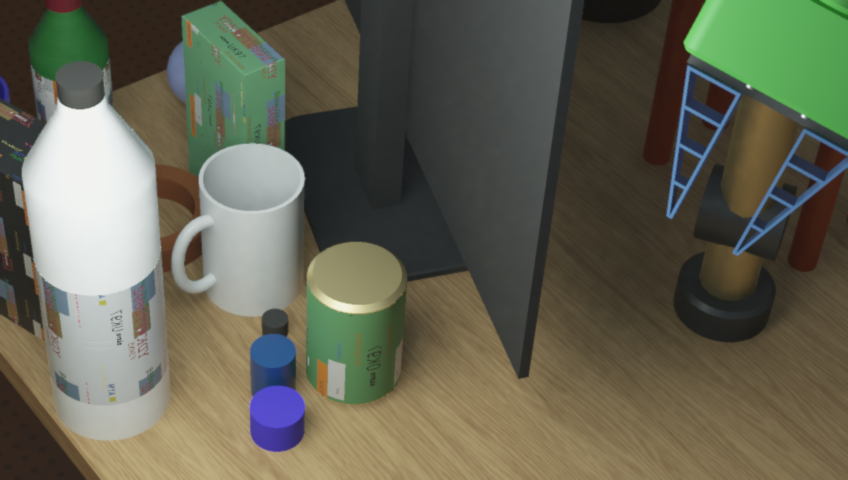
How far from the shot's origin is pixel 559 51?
104.6cm

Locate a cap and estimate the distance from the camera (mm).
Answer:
[275, 322], 1365 mm

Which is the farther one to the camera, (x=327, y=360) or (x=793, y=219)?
(x=793, y=219)

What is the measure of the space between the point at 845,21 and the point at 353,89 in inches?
28.98

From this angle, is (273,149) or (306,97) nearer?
(273,149)

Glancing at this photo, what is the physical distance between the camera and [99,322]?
3.947 ft

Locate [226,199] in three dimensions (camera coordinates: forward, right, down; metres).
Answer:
(1.398, -0.159, -0.033)

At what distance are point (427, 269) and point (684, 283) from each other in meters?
0.21

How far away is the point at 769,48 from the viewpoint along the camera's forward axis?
37.18 inches

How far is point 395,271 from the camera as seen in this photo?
1.28 meters

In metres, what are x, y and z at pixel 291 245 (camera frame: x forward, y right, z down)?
(1.358, -0.104, 0.004)

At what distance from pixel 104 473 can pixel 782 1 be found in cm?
61.9

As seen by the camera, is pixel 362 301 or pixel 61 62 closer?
pixel 362 301

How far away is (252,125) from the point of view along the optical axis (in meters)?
1.37

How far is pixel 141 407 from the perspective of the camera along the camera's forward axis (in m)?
1.28

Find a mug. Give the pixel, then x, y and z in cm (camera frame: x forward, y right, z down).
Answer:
[247,242], at (133.3, -13.6, 0.2)

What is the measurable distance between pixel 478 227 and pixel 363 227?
0.676 feet

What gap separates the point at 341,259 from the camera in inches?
50.66

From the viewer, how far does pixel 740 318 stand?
54.17 inches
